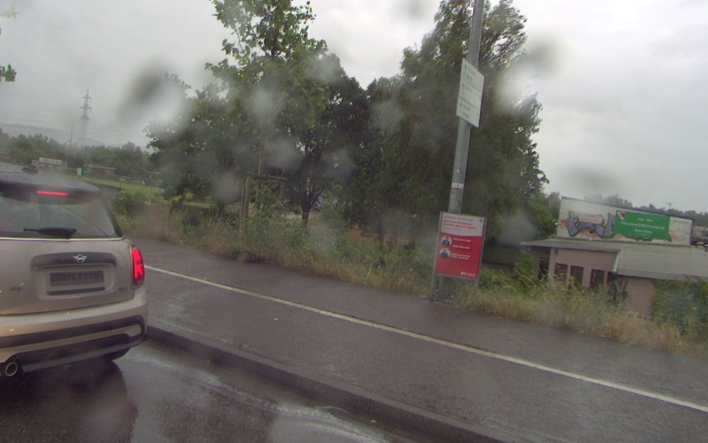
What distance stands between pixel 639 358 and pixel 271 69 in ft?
23.7

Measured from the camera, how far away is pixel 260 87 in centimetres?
1134

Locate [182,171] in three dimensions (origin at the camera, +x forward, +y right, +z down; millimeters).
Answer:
(41297, -13117, -3710)

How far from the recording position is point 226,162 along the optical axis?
45.2 metres

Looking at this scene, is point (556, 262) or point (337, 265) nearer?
point (337, 265)

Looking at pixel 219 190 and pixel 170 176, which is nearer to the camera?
pixel 170 176

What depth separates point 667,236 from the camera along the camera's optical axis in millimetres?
50989

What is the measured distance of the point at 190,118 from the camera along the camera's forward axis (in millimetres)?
46599

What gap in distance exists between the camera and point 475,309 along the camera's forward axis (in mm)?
7922

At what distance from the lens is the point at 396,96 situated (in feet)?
113

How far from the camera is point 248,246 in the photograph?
32.0 ft

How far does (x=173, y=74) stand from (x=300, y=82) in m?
36.8

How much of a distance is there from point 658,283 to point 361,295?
13066 millimetres

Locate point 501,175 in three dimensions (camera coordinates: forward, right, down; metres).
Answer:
(34.91, 8.84, -2.75)

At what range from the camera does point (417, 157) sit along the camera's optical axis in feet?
113

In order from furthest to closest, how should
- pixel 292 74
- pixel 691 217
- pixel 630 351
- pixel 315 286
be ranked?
pixel 691 217
pixel 292 74
pixel 315 286
pixel 630 351

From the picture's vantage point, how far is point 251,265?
909 cm

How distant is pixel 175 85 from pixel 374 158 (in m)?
17.3

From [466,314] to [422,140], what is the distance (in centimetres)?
2702

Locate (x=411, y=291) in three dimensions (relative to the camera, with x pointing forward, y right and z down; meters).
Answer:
(8.73, 0.86, 1.02)

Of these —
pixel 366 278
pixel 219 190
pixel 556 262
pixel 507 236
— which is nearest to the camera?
pixel 366 278

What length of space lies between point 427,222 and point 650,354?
2656 cm

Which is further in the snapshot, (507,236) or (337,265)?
(507,236)
